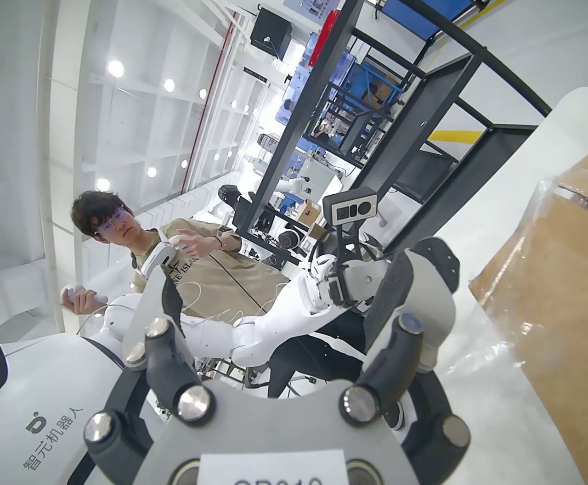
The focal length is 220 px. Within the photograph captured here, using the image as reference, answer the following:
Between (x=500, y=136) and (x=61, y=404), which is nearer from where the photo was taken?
(x=61, y=404)

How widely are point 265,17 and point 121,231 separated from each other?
269.4cm

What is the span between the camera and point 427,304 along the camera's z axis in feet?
0.24

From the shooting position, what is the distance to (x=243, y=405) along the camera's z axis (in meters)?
0.06

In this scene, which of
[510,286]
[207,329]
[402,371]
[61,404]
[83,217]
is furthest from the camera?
[83,217]

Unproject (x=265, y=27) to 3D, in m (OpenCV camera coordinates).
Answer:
(-0.213, -2.234, 2.218)

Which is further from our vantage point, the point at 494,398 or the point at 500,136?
the point at 500,136

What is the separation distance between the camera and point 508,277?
0.19 m

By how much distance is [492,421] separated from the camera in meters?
0.26

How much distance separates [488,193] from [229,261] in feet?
2.69

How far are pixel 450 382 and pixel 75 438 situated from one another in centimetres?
53.7

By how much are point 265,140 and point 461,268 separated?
57.8 cm

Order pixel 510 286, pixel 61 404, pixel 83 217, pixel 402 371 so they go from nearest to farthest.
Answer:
pixel 402 371 < pixel 510 286 < pixel 61 404 < pixel 83 217

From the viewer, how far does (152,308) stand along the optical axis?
9.3 centimetres

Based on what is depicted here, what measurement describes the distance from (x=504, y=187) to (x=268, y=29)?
112.16 inches

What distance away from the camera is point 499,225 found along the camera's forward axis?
39.4 centimetres

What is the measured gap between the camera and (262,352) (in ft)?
1.79

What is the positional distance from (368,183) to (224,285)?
2.097ft

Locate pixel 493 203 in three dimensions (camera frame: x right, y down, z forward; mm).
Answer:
(426, -73, 430)

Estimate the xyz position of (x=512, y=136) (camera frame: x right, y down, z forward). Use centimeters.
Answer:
(74.9, -33.7, 66.2)

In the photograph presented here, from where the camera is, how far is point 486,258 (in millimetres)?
389

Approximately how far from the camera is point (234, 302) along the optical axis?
0.82 m

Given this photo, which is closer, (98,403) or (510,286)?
(510,286)
